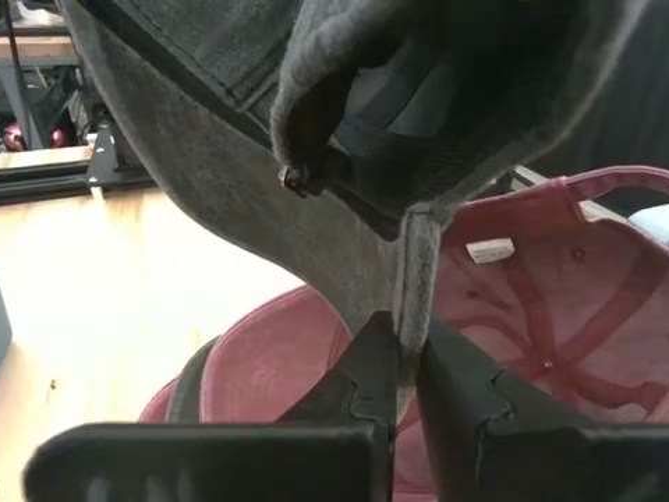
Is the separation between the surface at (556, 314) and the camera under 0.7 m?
yes
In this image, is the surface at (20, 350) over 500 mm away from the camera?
no
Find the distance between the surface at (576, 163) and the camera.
Roughly 231.0 cm from the viewpoint.
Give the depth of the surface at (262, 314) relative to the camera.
Depth: 27.6 cm.
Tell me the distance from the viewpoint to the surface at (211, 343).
Roughly 27.1 cm.
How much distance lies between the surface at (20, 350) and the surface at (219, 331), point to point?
Around 14.9 cm.
